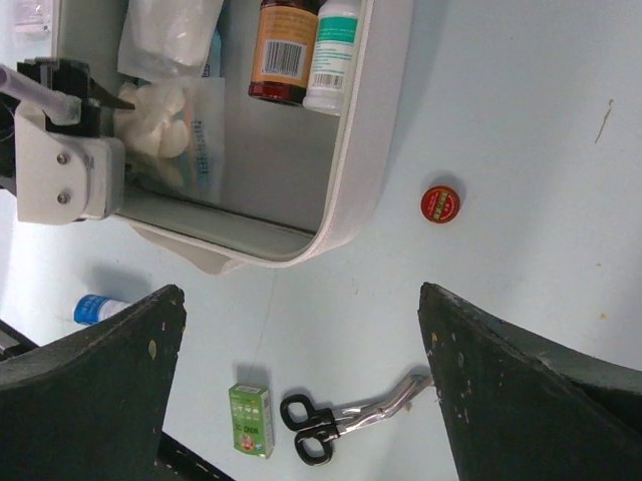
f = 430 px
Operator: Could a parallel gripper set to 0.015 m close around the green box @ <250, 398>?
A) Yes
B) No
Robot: B
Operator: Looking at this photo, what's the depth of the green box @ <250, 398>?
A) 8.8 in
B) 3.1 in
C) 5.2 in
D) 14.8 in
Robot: D
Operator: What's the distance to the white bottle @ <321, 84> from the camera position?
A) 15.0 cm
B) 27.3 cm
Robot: B
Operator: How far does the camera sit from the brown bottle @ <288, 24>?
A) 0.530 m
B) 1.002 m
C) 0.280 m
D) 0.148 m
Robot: C
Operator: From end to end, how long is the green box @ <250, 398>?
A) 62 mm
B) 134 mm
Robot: A
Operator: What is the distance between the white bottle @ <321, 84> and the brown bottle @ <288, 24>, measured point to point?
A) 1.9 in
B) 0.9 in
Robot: A
